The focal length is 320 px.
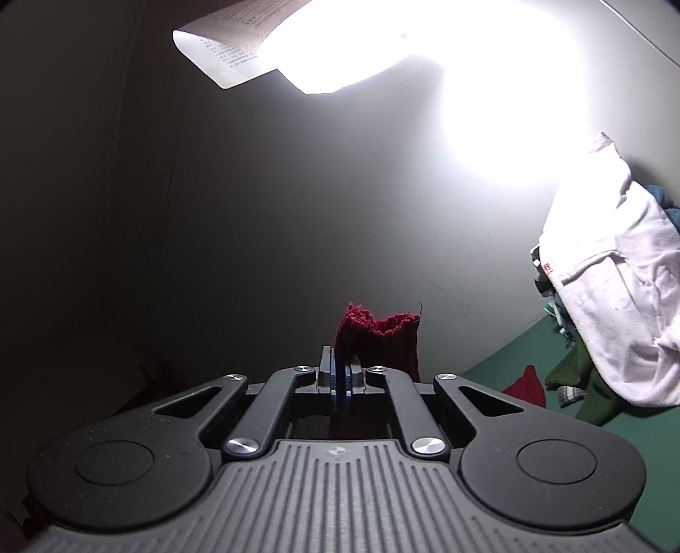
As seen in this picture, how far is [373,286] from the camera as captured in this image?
0.83 m

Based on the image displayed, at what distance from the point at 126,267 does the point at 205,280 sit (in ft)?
2.04

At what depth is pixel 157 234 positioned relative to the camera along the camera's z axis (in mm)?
1280

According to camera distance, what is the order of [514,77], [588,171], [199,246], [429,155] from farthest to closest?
[199,246]
[429,155]
[514,77]
[588,171]

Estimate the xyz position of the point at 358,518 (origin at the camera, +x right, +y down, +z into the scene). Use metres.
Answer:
(0.003, 0.037, 0.039)

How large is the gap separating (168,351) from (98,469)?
1.90 m

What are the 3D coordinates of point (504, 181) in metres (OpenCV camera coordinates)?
(0.325, -0.192, 0.545)

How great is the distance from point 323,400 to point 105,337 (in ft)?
8.16

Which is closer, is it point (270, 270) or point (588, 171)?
point (588, 171)

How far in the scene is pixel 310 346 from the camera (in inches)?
41.99

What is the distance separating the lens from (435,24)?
453mm

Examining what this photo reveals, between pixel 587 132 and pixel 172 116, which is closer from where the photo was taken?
pixel 587 132

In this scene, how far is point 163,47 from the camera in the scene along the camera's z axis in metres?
0.80

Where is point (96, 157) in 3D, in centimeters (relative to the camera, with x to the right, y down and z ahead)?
(-111.7, -55.4, 105.2)

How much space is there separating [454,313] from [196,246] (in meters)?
0.96

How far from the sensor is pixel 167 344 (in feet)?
5.25

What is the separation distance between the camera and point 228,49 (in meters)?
0.28

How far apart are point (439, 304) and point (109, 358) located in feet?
8.15

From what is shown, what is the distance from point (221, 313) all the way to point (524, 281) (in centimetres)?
111.7

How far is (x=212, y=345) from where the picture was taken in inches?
55.61

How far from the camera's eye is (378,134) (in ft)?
2.08

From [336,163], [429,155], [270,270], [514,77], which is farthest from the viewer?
[270,270]

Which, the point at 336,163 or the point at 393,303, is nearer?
the point at 336,163
